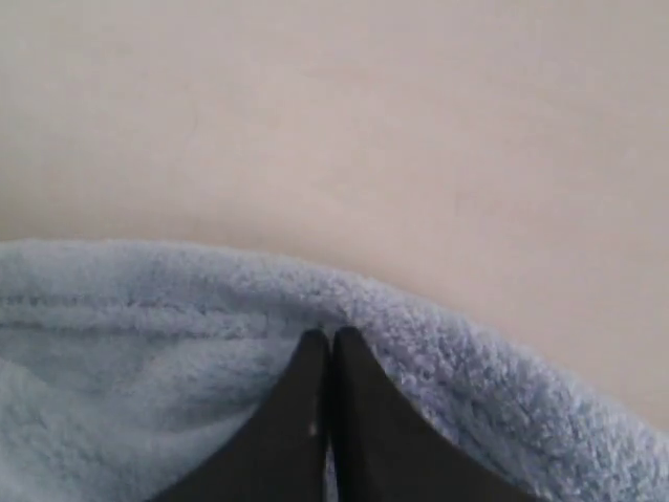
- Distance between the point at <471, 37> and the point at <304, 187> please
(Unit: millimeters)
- 70 mm
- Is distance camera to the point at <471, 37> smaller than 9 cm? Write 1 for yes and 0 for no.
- 0
